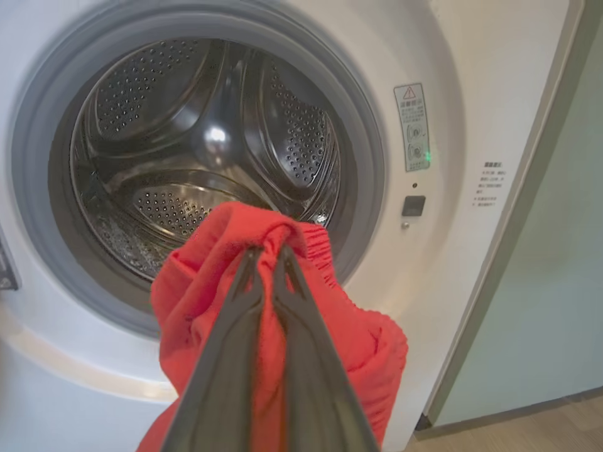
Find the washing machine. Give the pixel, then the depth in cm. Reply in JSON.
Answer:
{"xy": [443, 62], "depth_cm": 25.4}

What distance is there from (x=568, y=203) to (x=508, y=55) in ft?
0.663

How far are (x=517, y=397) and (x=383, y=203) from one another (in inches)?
19.51

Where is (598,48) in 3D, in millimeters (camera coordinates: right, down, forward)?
(273, -163, 282)

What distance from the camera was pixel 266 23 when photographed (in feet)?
0.731

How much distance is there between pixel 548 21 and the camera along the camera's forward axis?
0.827 ft

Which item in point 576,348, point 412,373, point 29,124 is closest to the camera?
point 29,124

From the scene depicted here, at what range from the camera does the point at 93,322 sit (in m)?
0.312

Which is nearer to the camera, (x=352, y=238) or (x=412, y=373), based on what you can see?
(x=352, y=238)

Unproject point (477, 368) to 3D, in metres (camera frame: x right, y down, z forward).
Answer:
(0.259, 0.212, 0.475)

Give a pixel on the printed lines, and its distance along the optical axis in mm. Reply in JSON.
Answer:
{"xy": [486, 184], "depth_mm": 311}

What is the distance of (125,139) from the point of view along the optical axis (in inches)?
21.03

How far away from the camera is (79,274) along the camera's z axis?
284mm

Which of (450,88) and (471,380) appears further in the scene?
(471,380)

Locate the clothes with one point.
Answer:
(204, 295)

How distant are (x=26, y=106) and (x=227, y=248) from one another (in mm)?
241

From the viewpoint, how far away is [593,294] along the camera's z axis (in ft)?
1.523

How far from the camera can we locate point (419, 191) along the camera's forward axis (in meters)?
0.320

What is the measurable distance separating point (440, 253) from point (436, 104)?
154mm

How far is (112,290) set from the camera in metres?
0.307
